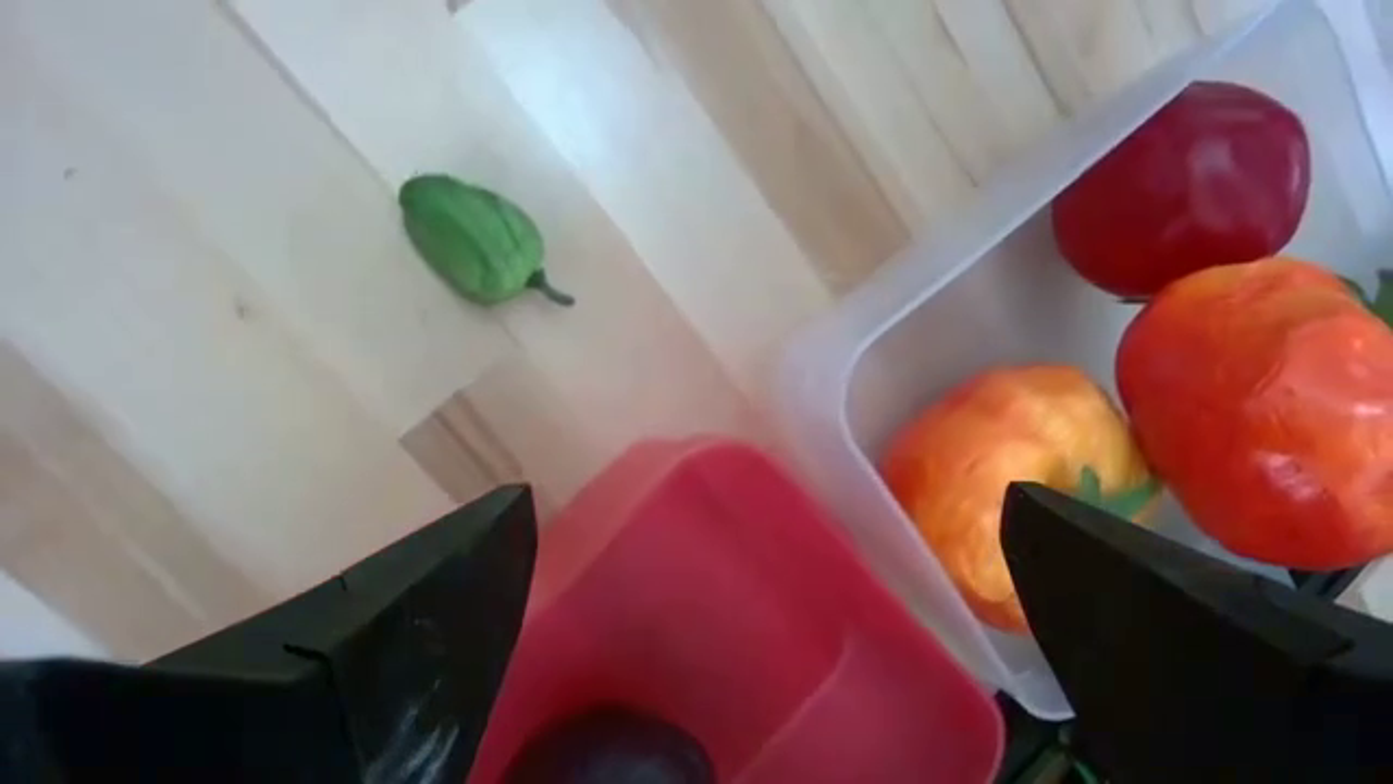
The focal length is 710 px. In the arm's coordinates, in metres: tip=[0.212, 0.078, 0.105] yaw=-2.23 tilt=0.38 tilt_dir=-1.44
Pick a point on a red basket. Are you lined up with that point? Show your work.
Red basket: at (741, 610)
Where the gripper would land: (640, 422)
Gap right in the picture ≈ 0.034 m
Gap up in the picture ≈ -0.063 m
Picture right, in the arm's axes = (cos(yaw), sin(yaw)) = (cos(-2.23), sin(-2.23)) = (-0.612, -0.790)
Picture up, in the arm's axes = (-sin(yaw), cos(yaw)) = (0.790, -0.612)
Move = gap right × picture right + gap up × picture up = 0.034 × (-0.612, -0.790) + (-0.063) × (0.790, -0.612) = (-0.071, 0.012) m
Target = tip + move = (0.212, 0.078) + (-0.071, 0.012) = (0.141, 0.090) m
Distance to move = √((-0.071)² + 0.012²) = 0.072 m
Lined up (within 0.02 m)? 0.072 ≥ 0.02, so no
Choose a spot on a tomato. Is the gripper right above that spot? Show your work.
Tomato: at (1187, 186)
Where the gripper would land: (640, 422)
Gap right in the picture ≈ 0.146 m
Gap up in the picture ≈ 0.070 m
Picture right, in the arm's axes = (cos(yaw), sin(yaw)) = (cos(-2.23), sin(-2.23)) = (-0.612, -0.790)
Picture up, in the arm's axes = (-sin(yaw), cos(yaw)) = (0.790, -0.612)
Move = gap right × picture right + gap up × picture up = 0.146 × (-0.612, -0.790) + 0.070 × (0.790, -0.612) = (-0.034, -0.158) m
Target = tip + move = (0.212, 0.078) + (-0.034, -0.158) = (0.178, -0.080) m
Distance to move = √((-0.034)² + (-0.158)²) = 0.162 m
Lined up (within 0.02 m)? 0.162 ≥ 0.02, so no
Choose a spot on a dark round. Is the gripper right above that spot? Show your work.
Dark round: at (610, 750)
Where the gripper would land: (640, 422)
Gap right in the picture ≈ -0.016 m
Gap up in the picture ≈ -0.078 m
Picture right, in the arm's axes = (cos(yaw), sin(yaw)) = (cos(-2.23), sin(-2.23)) = (-0.612, -0.790)
Picture up, in the arm's axes = (-sin(yaw), cos(yaw)) = (0.790, -0.612)
Move = gap right × picture right + gap up × picture up = -0.016 × (-0.612, -0.790) + (-0.078) × (0.790, -0.612) = (-0.052, 0.060) m
Target = tip + move = (0.212, 0.078) + (-0.052, 0.060) = (0.160, 0.138) m
Distance to move = √((-0.052)² + 0.060²) = 0.079 m
Lined up (within 0.02 m)? 0.079 ≥ 0.02, so no
